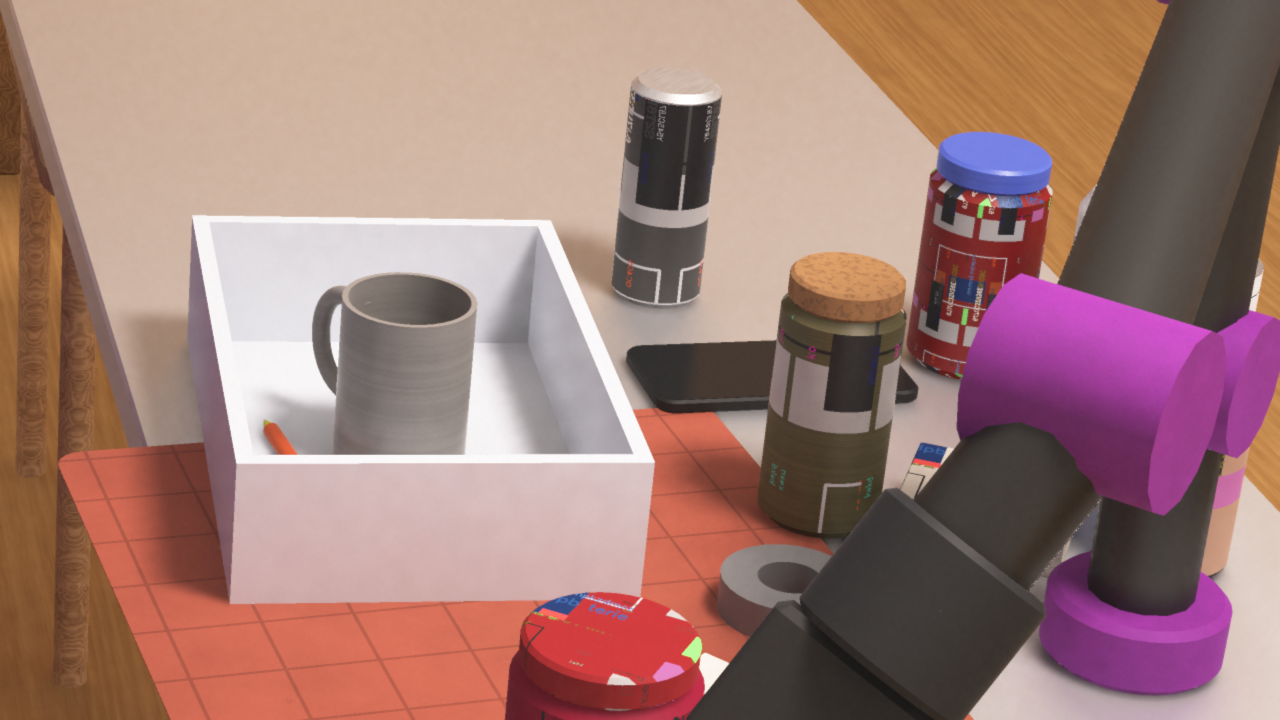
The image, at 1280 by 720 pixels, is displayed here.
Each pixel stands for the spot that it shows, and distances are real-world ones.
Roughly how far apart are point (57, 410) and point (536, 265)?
1.423 m

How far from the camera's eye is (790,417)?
1.639m

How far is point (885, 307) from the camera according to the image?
5.294ft

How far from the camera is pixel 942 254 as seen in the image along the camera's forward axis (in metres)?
1.834

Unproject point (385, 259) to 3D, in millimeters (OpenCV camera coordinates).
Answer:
(-141, -56, 1803)

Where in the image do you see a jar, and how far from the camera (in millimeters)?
(832, 393), 1624 millimeters

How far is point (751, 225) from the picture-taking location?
80.52 inches

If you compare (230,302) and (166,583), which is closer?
(166,583)

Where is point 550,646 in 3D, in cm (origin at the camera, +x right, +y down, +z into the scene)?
(-3.6, 11.5, 129.9)

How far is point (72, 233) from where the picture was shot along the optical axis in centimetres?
196.7

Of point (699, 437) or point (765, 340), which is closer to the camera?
point (699, 437)

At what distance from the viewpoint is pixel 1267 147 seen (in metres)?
1.454

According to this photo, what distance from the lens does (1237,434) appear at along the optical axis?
59.16 inches

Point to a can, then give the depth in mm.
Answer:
[666, 187], 1877 mm

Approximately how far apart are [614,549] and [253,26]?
2.748 ft

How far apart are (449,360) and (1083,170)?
8.103ft

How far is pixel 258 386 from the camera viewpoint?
5.766ft

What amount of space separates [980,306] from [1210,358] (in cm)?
68.5

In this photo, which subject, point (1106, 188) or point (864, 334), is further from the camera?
point (864, 334)
